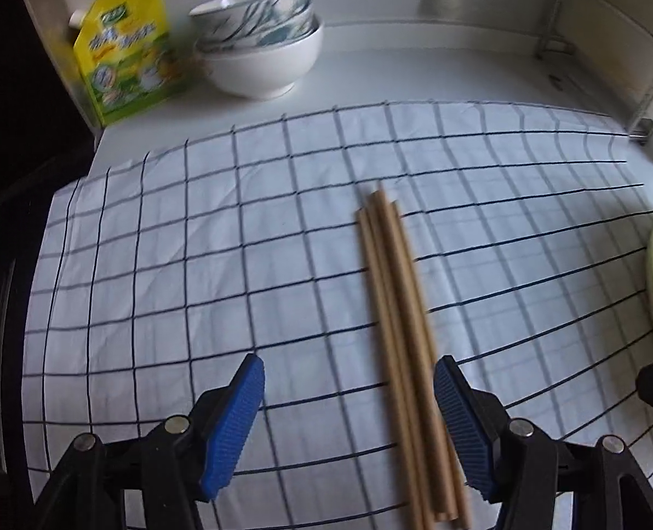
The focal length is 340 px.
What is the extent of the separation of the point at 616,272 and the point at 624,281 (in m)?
0.012

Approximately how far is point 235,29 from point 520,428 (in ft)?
1.058

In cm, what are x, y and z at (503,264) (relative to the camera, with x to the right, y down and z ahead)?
(13.3, -0.1, 22.9)

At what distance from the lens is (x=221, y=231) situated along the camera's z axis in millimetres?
252

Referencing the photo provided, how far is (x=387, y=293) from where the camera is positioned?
0.218 meters

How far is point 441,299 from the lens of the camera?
0.717 ft

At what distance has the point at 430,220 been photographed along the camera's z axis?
0.249 m

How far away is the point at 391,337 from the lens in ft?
0.671

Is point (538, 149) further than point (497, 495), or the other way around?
point (538, 149)

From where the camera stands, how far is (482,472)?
64 mm

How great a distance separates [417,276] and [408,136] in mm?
141

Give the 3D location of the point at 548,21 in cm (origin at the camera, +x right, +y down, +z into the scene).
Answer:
(34.2, -39.5, 33.7)

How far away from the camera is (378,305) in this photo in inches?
8.49

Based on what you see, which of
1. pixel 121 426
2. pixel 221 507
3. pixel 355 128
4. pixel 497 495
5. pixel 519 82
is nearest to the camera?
pixel 497 495

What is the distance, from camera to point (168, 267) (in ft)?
0.789

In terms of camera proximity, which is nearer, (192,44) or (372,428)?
(372,428)

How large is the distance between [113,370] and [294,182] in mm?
206

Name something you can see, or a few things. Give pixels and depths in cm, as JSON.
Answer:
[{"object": "creased checked cloth", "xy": [219, 264], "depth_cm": 23.9}]
